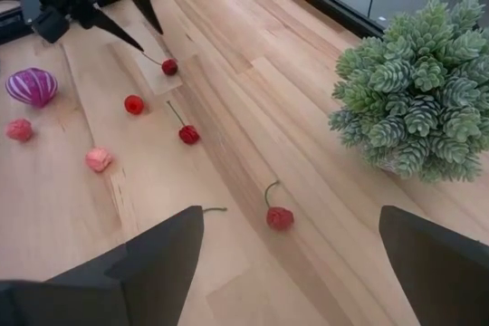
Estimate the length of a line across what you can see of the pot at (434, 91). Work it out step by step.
True size: about 11.7 cm
Edge pixels: (383, 35), (484, 152)
Apparent size = sqrt((484 - 383)^2 + (152 - 35)^2) = 155 px
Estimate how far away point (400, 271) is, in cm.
9.4
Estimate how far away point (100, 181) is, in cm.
33.0
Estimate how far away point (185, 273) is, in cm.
8.8
